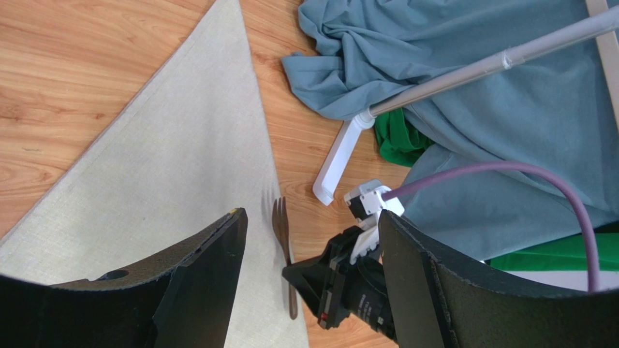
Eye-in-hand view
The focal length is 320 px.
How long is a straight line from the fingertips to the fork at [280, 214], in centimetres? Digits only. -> 31
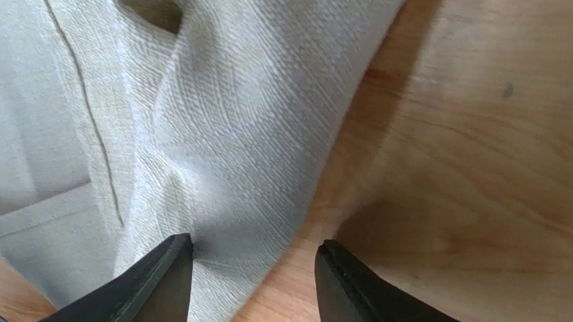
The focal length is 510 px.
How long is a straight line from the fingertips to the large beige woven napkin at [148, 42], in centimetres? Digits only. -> 7
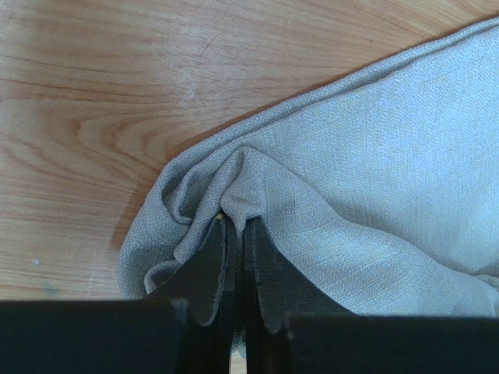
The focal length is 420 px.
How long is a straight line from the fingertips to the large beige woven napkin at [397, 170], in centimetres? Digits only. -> 7
